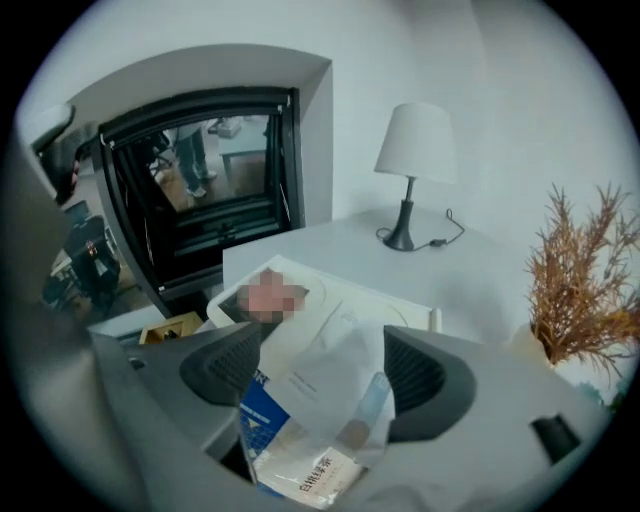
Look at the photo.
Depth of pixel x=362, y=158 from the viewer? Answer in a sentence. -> Seen from the camera, pixel x=362, y=158 lies at a depth of 535 millimeters.
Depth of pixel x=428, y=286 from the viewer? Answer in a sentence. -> The distance from the camera to pixel x=428, y=286 is 277 millimeters.
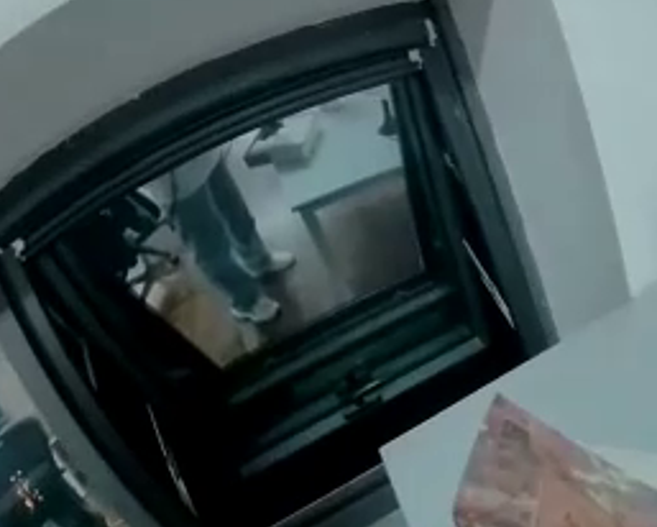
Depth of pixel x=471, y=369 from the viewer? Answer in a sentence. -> Seen from the camera, pixel x=471, y=369 lies at a depth of 974 millimeters.
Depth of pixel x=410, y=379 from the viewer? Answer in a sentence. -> The distance from the camera to pixel x=410, y=379 is 1021 millimeters.
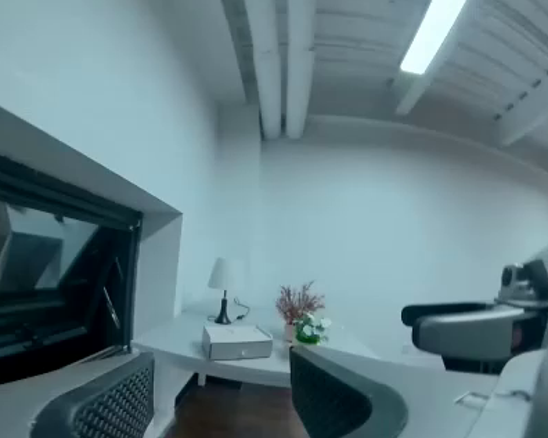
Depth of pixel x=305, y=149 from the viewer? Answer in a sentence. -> Seen from the camera, pixel x=305, y=149 lies at a depth of 2033 millimeters.
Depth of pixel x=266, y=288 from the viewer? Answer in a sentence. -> The distance from the camera to pixel x=266, y=288 is 1737 millimeters.
